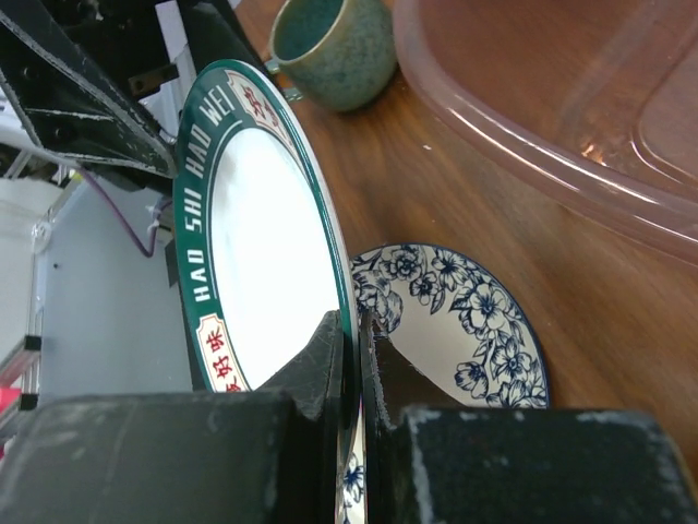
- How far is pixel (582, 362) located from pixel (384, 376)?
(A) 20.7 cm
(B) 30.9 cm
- (A) 20.7 cm
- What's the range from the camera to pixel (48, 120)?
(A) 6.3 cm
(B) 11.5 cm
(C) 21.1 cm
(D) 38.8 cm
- (C) 21.1 cm
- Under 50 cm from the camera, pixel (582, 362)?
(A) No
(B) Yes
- (B) Yes
